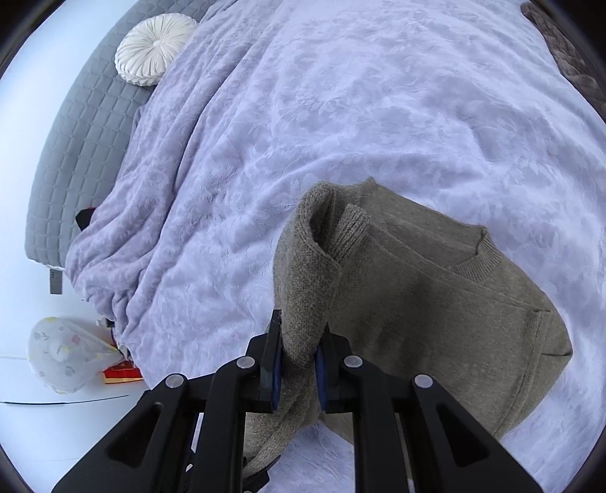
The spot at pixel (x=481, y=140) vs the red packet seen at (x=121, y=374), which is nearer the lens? The spot at pixel (x=481, y=140) is nearer.
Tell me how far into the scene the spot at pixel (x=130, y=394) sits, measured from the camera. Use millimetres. Depth: 1020 mm.
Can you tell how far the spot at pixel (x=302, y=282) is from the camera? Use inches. It's about 3.5 in away.
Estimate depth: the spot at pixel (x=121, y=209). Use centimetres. It's roughly 54.6 cm from the lens.
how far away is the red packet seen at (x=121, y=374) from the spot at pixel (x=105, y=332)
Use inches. approx 11.5 in
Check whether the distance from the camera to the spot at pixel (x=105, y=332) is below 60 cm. no
